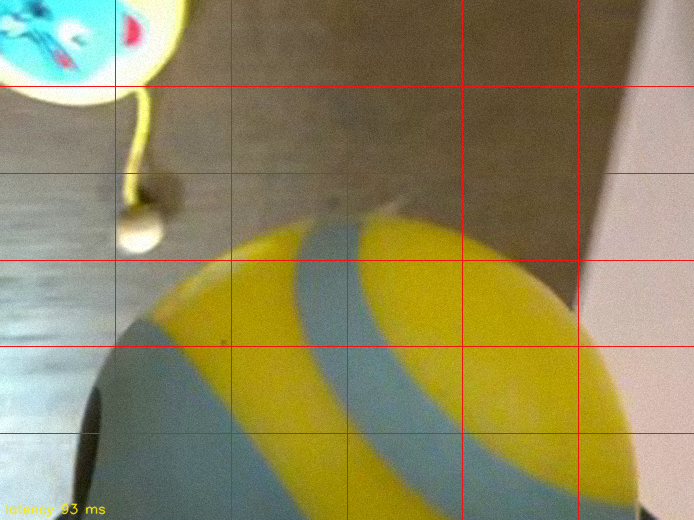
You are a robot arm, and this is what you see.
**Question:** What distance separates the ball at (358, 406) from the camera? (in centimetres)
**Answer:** 6.0cm

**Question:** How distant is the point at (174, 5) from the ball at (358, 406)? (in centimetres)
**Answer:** 11.4cm

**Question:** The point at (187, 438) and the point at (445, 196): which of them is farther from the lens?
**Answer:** the point at (445, 196)

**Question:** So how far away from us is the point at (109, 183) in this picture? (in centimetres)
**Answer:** 17.7cm

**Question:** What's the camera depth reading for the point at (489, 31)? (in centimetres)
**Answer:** 15.5cm

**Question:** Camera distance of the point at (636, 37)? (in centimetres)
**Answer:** 15.4cm

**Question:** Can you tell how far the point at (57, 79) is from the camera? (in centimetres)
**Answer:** 15.2cm

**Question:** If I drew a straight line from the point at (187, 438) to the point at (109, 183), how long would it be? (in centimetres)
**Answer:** 12.9cm

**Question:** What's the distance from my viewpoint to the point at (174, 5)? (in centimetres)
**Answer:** 14.6cm

